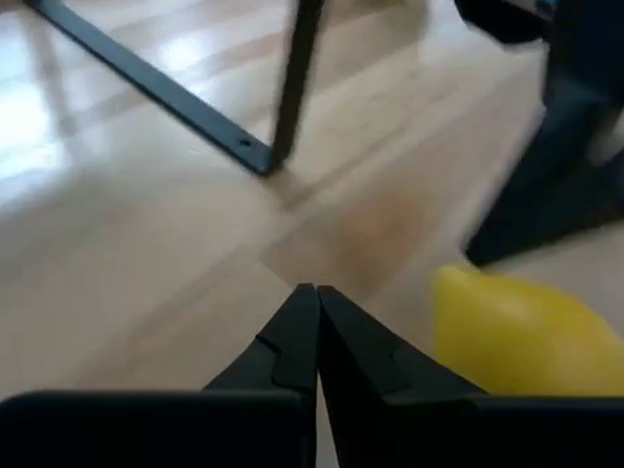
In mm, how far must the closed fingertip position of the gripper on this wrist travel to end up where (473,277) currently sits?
48

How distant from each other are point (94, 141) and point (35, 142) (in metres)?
0.02

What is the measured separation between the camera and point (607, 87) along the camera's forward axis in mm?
121

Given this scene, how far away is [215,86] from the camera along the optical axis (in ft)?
0.69

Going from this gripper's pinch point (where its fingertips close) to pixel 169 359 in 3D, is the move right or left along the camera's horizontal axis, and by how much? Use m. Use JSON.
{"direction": "left", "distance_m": 0.041}

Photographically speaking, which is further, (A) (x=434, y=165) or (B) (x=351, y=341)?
(A) (x=434, y=165)

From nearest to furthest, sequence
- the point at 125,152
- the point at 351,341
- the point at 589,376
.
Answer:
1. the point at 351,341
2. the point at 589,376
3. the point at 125,152

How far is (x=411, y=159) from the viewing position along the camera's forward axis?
0.663 feet

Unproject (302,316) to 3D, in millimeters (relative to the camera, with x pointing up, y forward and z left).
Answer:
(-16, 84, 2)

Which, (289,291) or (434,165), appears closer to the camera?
(289,291)

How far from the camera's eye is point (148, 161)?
16.7 centimetres

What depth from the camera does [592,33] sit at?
4.81 inches

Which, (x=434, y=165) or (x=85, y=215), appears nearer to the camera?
(x=85, y=215)

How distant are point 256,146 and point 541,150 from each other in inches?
4.23

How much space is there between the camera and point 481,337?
0.11 meters

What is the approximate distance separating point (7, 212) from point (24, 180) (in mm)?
17

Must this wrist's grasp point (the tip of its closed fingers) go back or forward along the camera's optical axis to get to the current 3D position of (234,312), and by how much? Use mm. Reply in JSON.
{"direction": "forward", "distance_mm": 21}

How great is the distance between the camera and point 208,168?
6.74 inches

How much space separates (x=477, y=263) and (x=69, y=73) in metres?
0.20

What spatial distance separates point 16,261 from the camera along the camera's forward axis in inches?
4.96

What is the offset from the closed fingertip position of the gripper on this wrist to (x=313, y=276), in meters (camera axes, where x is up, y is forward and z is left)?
(0.006, 0.037, 0.000)

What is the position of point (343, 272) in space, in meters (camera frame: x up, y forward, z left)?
(-0.014, 0.150, -0.011)

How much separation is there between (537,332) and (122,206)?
136 millimetres

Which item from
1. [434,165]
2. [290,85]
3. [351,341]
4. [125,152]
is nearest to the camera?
[351,341]

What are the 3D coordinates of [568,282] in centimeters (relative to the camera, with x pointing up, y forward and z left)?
(-1.9, 16.9, -9.8)

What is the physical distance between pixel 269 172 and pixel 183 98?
6.3 centimetres

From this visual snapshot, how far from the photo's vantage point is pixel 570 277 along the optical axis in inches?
6.72
